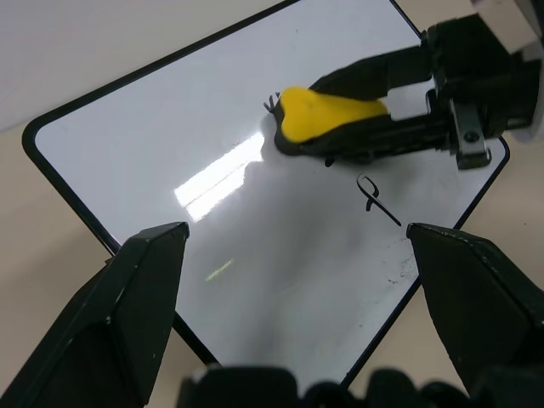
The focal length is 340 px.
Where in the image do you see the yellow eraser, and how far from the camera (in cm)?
(327, 119), 17.5 cm

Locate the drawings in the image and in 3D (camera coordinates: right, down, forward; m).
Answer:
(370, 191), at (0.057, -0.008, 0.196)

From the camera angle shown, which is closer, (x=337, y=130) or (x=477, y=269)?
(x=477, y=269)

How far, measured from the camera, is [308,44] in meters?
0.21

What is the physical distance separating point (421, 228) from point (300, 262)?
8.1 cm

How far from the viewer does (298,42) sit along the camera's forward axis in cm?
20.7

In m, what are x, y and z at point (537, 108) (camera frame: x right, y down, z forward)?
(0.120, -0.044, 0.149)

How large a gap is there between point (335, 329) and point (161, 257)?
0.12 m

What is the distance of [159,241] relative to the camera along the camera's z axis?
0.08m

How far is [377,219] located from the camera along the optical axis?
0.637 feet

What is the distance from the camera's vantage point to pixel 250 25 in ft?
0.66

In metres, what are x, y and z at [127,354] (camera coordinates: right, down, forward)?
(-0.028, 0.028, 0.063)

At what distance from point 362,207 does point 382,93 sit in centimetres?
6.3

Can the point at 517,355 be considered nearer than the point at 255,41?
Yes

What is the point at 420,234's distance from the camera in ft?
0.33

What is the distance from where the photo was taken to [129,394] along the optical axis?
0.07 meters

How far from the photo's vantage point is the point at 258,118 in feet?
0.61

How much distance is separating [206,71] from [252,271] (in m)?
0.11
